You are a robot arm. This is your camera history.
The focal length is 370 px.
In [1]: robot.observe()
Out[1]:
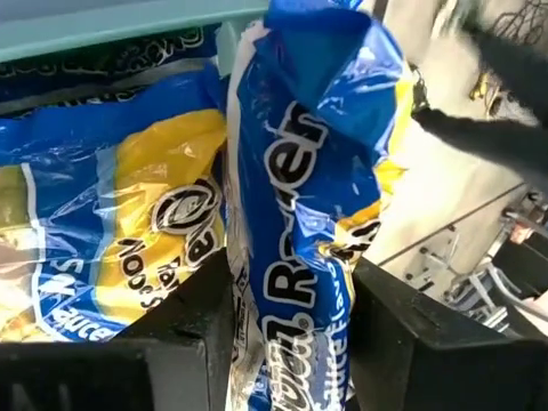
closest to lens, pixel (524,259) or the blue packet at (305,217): the blue packet at (305,217)
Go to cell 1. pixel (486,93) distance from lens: 230.2 centimeters
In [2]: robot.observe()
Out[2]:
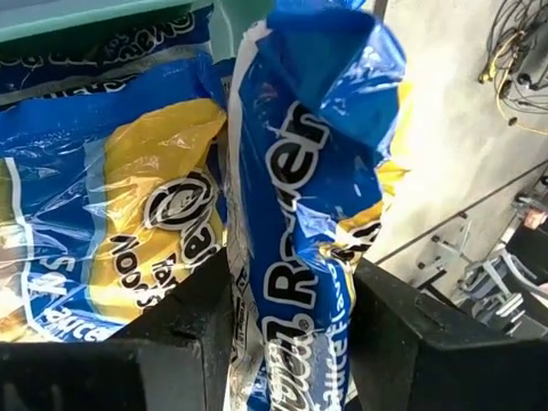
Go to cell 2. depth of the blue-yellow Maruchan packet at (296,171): 6.9 centimeters
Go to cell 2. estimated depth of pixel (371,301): 7.8 centimeters
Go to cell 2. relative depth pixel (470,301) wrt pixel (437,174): 104.6 centimeters
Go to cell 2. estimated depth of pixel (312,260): 7.2 centimeters
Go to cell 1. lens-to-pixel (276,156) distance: 6.9 centimeters
